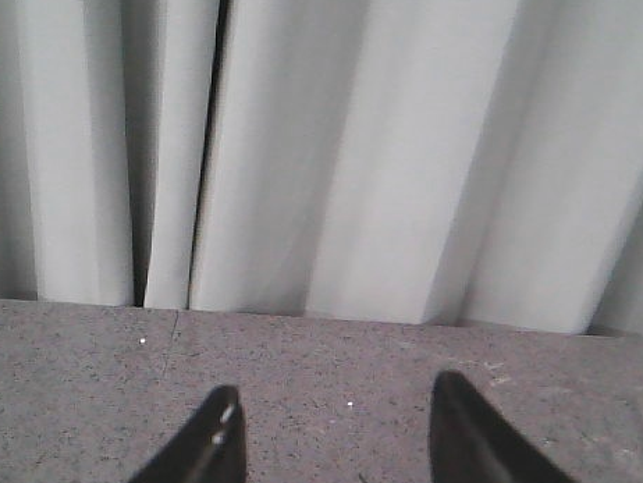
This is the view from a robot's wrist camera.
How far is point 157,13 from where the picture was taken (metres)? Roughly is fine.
0.54 metres
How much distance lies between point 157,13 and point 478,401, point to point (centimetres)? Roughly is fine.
50 centimetres
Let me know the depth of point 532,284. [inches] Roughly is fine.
28 inches
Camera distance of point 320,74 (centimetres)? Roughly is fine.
58 centimetres
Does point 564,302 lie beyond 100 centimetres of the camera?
nope
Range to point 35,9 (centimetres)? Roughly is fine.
52 centimetres
